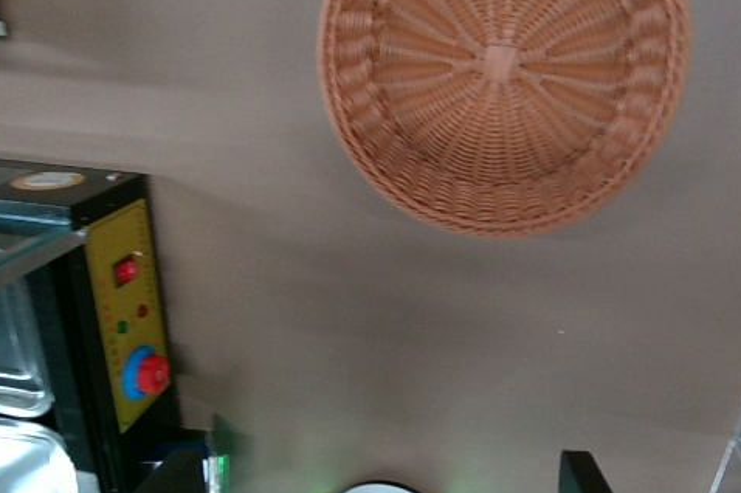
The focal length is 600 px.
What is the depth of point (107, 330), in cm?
58.0
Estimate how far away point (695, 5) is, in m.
0.49
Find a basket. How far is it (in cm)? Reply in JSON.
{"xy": [506, 42], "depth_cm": 51.0}
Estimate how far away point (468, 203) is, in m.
0.55
